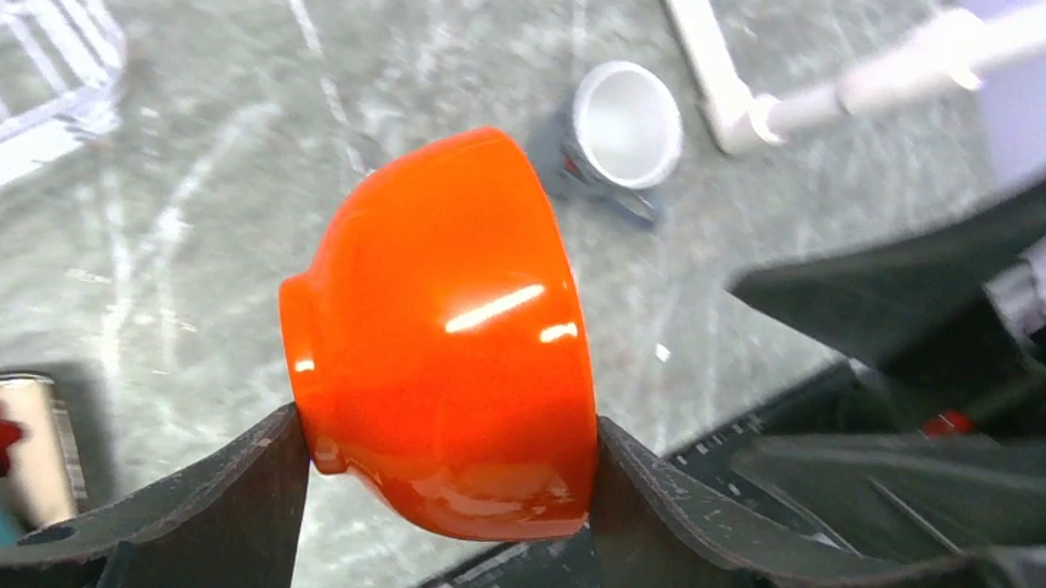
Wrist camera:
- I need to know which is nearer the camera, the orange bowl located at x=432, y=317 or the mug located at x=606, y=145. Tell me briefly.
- The orange bowl, by the look of it.
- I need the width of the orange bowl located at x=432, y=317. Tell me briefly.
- Around 62 mm across.
